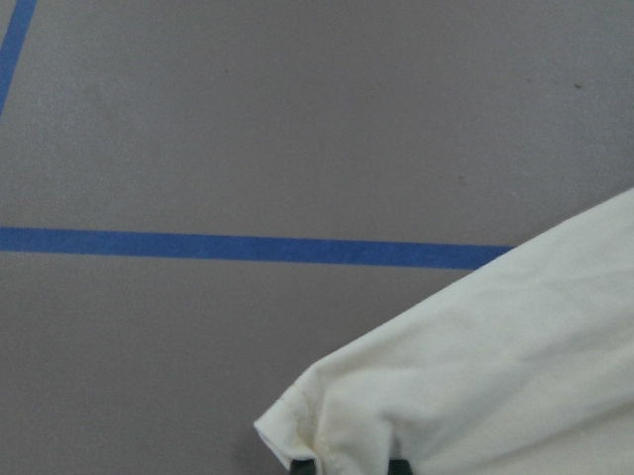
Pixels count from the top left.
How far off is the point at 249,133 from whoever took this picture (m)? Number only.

0.198

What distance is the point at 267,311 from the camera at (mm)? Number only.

172

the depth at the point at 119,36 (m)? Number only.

0.216

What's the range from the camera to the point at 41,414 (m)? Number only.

0.162

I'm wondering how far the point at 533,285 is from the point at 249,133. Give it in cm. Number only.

12.8

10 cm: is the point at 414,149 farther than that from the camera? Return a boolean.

true

